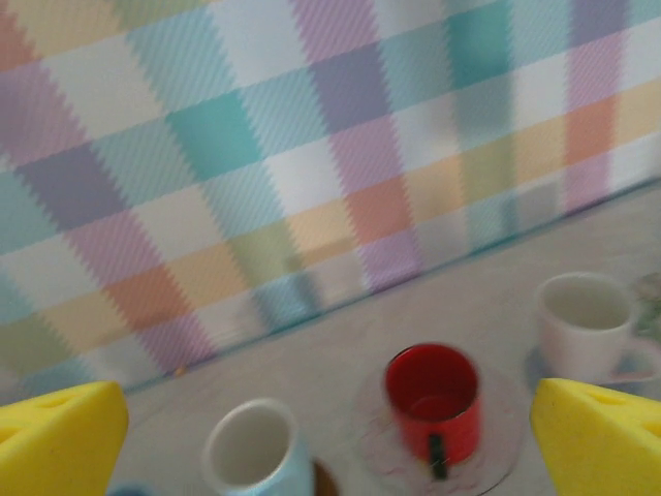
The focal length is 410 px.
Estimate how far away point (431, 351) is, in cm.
41.2
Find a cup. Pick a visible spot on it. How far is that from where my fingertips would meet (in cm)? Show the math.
Where the fingertips would meet: pixel (328, 402), depth ~ 9.3 cm
Cup: pixel (432, 379), depth ~ 43.2 cm
Forward = object depth - fingertip depth = 43.2 - 9.3 = 33.9 cm
Right of the fingertips ~ 11.4 cm
Down from the fingertips ~ 10.4 cm
Distance = sqrt(forward**2 + right**2 + down**2) = sqrt(33.9**2 + 11.4**2 + 10.4**2) = 37.2 cm
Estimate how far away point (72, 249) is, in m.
0.505
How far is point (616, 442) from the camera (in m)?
0.068
